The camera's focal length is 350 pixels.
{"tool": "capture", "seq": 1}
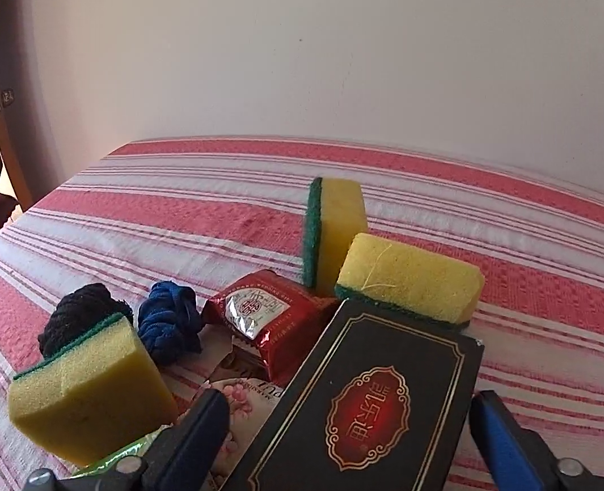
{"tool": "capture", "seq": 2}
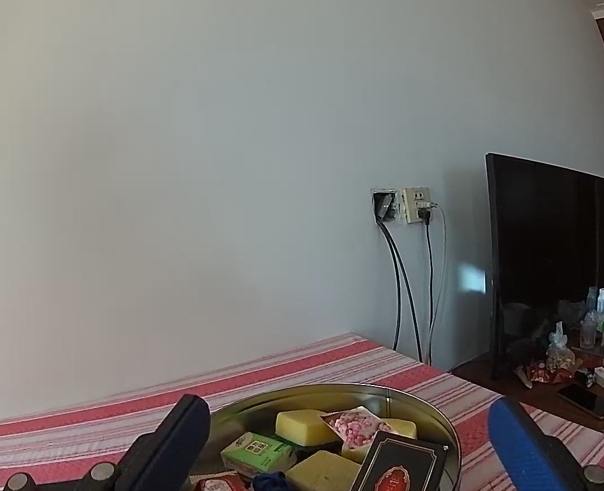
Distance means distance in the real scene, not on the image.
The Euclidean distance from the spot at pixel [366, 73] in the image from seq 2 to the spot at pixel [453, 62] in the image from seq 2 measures three hundred thirty-seven millimetres.
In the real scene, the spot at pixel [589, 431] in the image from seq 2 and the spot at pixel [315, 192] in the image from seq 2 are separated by six hundred twenty-six millimetres, point to point.
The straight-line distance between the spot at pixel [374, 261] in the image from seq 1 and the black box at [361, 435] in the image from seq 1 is seventy-six millimetres.
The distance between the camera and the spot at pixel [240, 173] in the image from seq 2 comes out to six hundred fifty-three millimetres.
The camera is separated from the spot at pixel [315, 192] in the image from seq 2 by seven hundred thirteen millimetres.
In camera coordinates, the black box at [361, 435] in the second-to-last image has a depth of eighty-nine millimetres.
